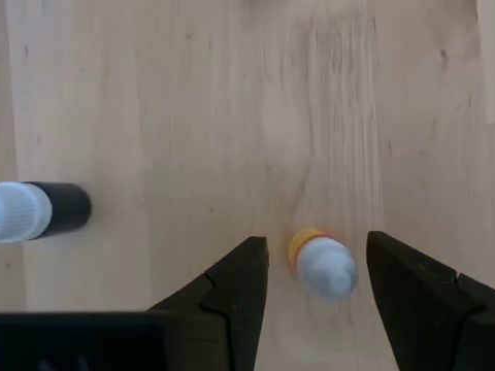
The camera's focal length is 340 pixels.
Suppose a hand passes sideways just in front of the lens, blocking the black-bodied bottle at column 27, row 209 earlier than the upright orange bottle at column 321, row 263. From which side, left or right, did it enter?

left

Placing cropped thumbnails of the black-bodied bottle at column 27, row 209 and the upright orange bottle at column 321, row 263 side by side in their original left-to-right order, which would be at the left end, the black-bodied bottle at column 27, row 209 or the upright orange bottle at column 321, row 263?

the black-bodied bottle

